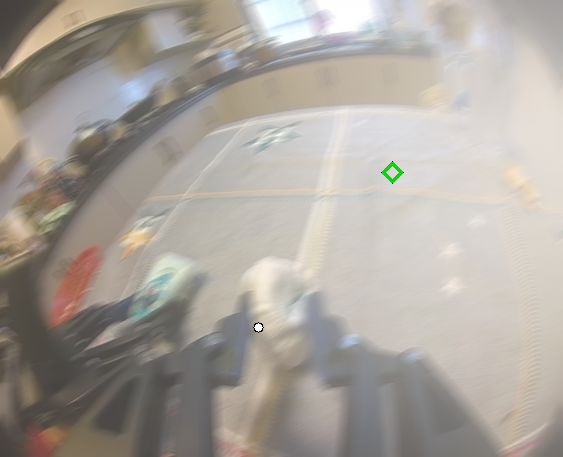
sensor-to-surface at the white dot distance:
97 millimetres.
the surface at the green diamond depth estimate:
208 millimetres.
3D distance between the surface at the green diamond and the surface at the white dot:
213 millimetres.
